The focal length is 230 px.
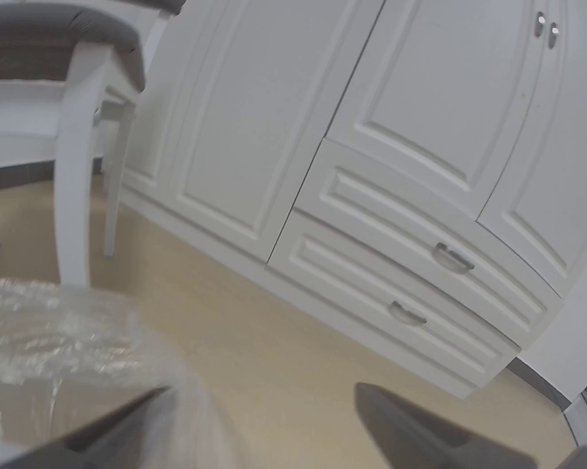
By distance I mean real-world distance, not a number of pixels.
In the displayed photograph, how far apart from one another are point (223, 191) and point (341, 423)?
0.630 metres

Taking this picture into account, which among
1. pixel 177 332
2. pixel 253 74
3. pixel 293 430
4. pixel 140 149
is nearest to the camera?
pixel 293 430

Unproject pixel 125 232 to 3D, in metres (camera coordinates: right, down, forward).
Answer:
(-0.519, -0.022, 0.609)

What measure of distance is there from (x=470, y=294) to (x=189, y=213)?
2.669 ft

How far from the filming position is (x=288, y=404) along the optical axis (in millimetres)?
356

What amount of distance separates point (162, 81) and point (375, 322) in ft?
3.140

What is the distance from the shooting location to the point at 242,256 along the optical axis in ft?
2.204

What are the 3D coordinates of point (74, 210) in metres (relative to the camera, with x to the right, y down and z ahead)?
(-0.168, -0.026, 0.133)

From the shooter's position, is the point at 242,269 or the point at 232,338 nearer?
the point at 232,338

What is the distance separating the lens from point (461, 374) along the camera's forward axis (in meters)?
0.539

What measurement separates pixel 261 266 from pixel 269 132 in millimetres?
364

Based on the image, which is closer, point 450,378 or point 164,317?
point 164,317

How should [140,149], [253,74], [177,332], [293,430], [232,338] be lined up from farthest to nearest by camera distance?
1. [140,149]
2. [253,74]
3. [232,338]
4. [177,332]
5. [293,430]

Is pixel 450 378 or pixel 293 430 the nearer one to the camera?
pixel 293 430

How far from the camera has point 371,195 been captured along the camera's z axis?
0.523 meters

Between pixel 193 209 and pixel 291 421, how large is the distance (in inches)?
24.18

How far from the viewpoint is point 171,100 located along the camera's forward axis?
601 millimetres

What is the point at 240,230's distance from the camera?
64.2 centimetres

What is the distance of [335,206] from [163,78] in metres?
0.652

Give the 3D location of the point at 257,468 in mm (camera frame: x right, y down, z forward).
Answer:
(-43, 336, 228)

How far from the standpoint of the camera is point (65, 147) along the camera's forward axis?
113 millimetres

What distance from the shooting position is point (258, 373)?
1.293ft

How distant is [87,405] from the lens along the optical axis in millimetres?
190
